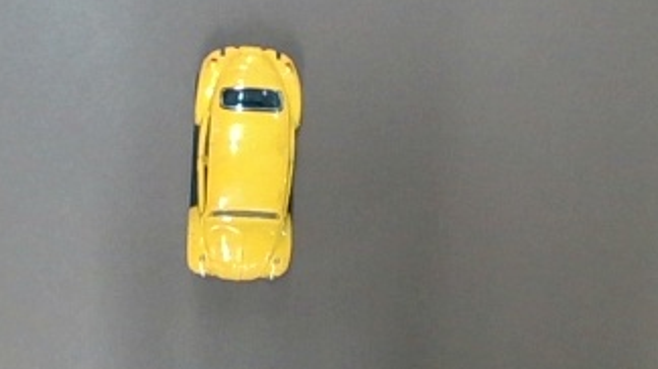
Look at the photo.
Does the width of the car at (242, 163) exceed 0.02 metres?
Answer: Yes.
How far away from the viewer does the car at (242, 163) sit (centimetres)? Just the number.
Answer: 34.0
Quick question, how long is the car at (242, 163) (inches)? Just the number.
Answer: 4.2
